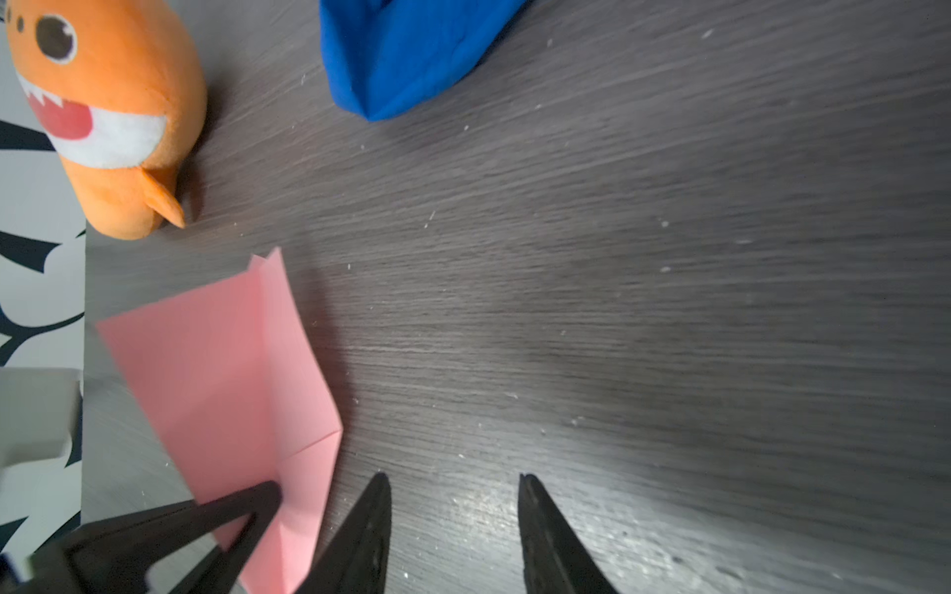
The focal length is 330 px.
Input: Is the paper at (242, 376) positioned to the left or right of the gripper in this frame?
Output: Left
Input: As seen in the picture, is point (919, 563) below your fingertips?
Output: Yes
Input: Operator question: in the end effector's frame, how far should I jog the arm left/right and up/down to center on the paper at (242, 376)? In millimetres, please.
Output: Left: 121 mm; down: 35 mm
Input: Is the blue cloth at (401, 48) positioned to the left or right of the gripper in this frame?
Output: Left
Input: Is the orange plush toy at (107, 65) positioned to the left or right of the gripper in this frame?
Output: Left
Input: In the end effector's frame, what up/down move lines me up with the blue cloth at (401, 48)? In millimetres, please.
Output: Up: 113 mm
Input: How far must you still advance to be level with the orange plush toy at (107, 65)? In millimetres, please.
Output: Approx. 180 mm
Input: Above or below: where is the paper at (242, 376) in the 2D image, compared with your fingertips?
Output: Above
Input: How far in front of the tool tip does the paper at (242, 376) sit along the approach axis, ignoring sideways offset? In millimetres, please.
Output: Approx. 93 mm
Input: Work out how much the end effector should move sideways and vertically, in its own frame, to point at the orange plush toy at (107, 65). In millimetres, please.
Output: Left: 208 mm; up: 117 mm
